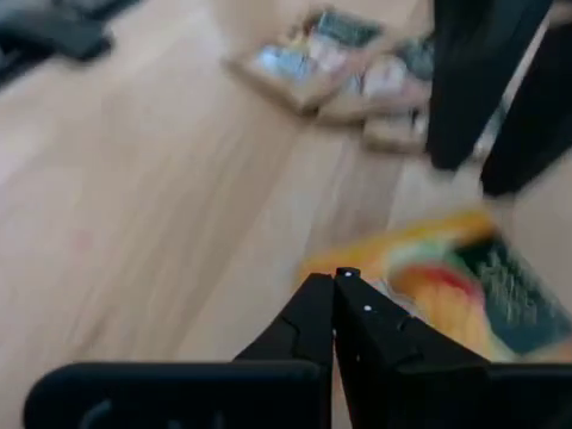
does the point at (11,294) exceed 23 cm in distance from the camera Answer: nope
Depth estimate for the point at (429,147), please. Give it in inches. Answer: 4.5 in
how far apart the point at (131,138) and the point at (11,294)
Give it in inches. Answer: 3.0 in
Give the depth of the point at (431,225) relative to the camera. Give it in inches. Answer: 5.8 in
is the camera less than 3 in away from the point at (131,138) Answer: nope
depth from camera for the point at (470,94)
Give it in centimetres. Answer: 10.5 cm
